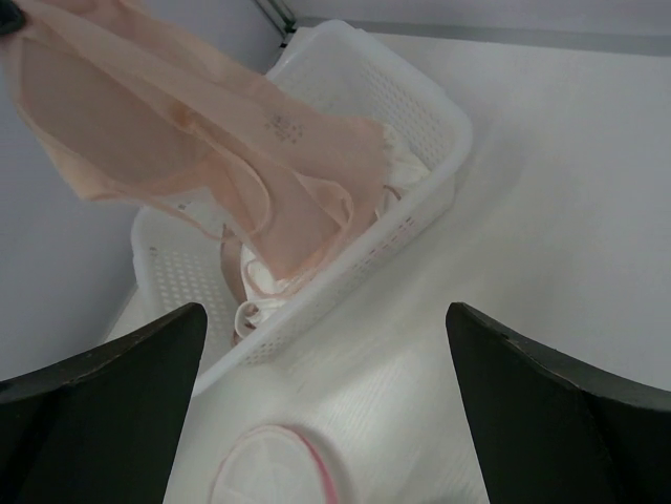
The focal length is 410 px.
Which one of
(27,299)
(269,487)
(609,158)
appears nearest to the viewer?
(609,158)

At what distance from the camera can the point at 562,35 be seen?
415 millimetres

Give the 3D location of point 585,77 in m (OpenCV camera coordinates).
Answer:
(0.233, -0.166, 0.378)

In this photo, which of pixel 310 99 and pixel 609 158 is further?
pixel 310 99

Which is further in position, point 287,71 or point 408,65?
point 287,71

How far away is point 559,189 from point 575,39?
0.564ft

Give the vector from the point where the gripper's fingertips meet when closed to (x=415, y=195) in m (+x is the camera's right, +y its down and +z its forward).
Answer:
(0.063, -0.064, 0.157)

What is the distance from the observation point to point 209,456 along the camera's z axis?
449 millimetres

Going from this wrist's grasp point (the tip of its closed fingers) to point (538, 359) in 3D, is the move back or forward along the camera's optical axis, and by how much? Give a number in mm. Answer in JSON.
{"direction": "back", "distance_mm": 56}

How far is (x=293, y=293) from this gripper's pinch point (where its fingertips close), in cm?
21.8

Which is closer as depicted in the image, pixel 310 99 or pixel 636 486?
pixel 636 486

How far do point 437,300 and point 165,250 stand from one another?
1.079 feet

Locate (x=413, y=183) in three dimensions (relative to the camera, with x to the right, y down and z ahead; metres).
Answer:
(0.078, -0.072, 0.408)

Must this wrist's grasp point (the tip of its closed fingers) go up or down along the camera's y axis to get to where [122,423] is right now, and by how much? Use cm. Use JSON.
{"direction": "down", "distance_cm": 1.7}

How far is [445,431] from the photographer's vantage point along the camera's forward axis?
334 mm

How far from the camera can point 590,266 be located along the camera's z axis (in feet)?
1.06

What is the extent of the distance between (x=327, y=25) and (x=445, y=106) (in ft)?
0.63

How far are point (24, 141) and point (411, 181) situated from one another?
0.50 meters

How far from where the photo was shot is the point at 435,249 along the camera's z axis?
39.6 cm

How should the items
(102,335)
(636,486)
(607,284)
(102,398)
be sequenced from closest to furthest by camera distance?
(636,486), (102,398), (607,284), (102,335)

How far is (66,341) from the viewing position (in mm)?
671

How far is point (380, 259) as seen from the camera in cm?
39.3

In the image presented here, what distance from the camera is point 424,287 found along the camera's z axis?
38.8 centimetres

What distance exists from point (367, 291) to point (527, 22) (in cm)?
33.3

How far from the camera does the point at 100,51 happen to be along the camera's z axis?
0.715 feet

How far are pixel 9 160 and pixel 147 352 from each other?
588mm

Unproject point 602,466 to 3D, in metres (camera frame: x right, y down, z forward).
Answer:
(0.043, 0.034, 0.065)
